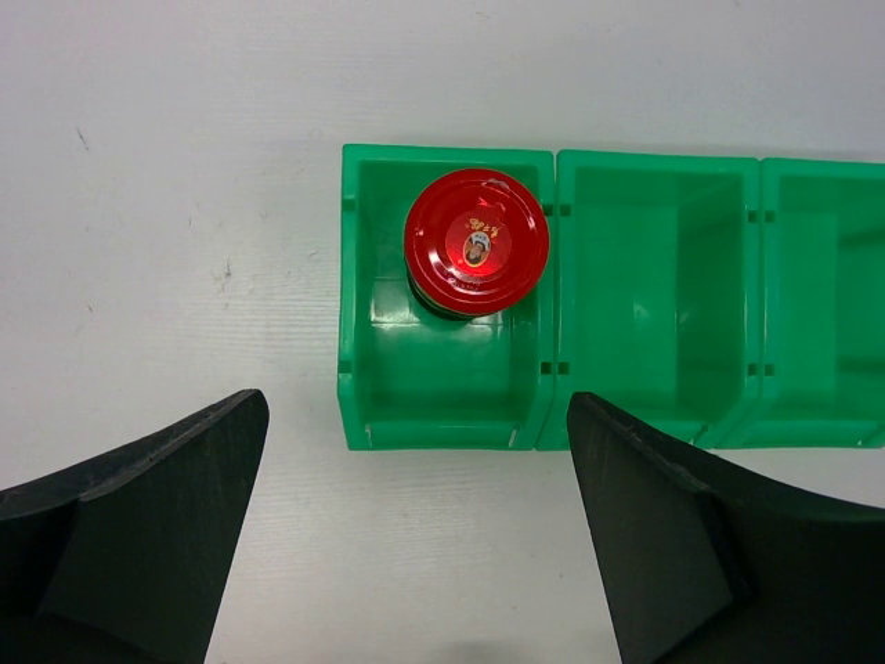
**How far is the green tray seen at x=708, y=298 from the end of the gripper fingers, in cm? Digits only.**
27

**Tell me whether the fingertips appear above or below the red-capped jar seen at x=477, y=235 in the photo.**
below

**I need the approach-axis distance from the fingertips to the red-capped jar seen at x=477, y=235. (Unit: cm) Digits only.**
11

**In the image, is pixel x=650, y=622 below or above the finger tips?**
below

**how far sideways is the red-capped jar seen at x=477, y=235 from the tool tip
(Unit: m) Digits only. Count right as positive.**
0.02

